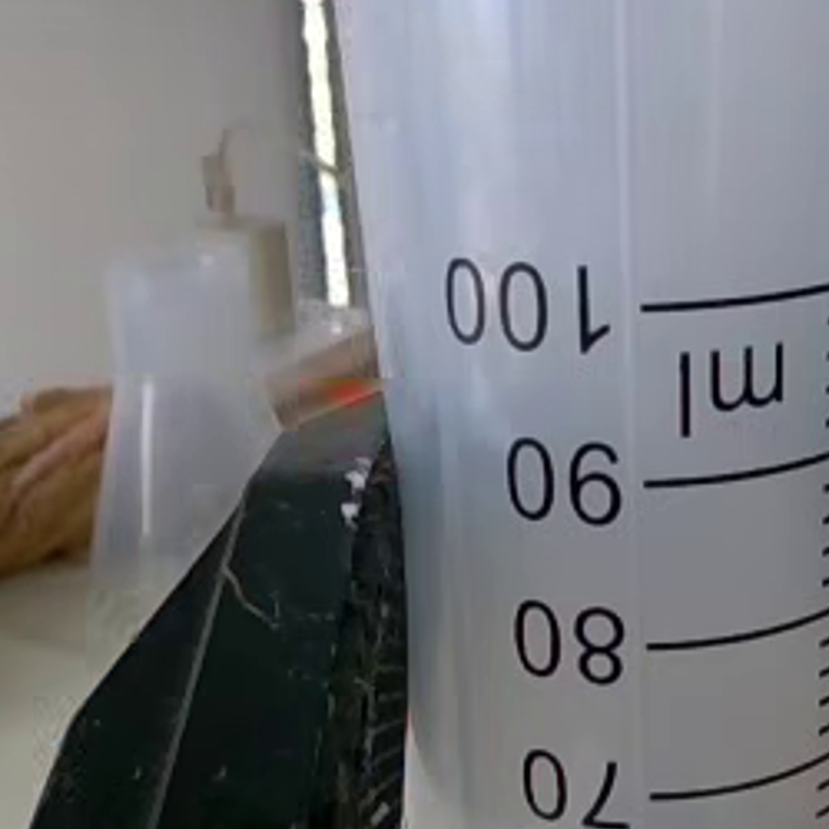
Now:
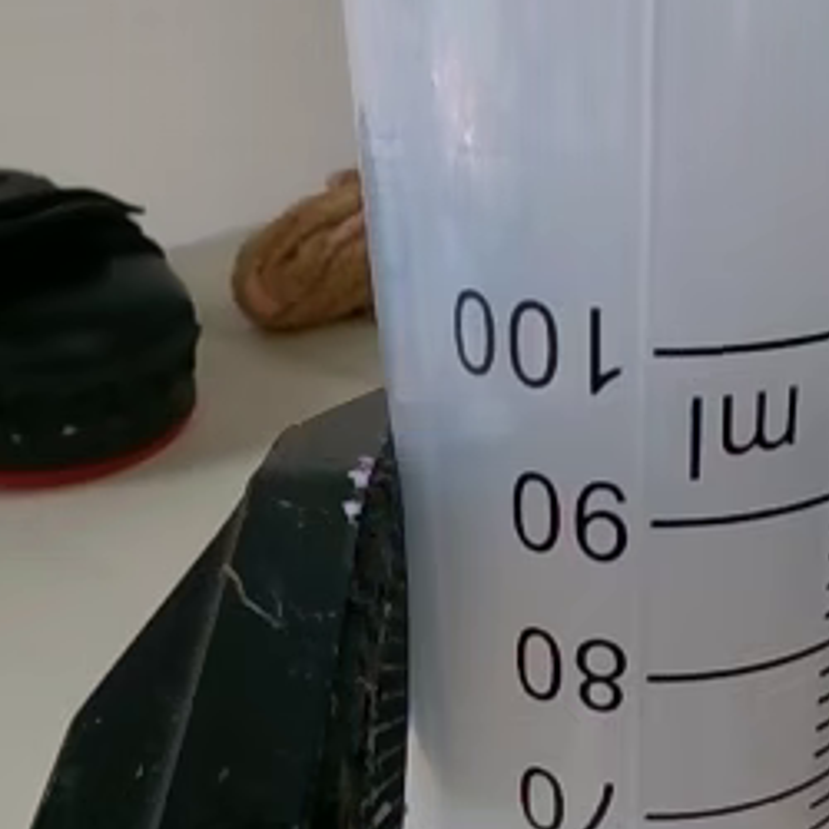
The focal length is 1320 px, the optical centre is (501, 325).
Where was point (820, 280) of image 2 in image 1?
moved
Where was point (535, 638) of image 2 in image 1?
moved
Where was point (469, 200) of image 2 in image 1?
moved
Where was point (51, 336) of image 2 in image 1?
out of view
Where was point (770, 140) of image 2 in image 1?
moved
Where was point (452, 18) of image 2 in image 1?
moved
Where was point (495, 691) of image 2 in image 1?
moved
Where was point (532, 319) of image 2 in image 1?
moved
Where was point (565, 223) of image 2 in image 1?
moved
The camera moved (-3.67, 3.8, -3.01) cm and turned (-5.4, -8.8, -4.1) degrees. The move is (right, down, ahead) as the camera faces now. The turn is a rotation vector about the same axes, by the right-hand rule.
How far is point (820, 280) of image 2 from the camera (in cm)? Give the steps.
In image 1: it moved, so can't triangulate
Estimated depth ≈ 7.1 cm
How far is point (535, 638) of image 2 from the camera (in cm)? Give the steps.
In image 1: it moved, so can't triangulate
Estimated depth ≈ 7.8 cm
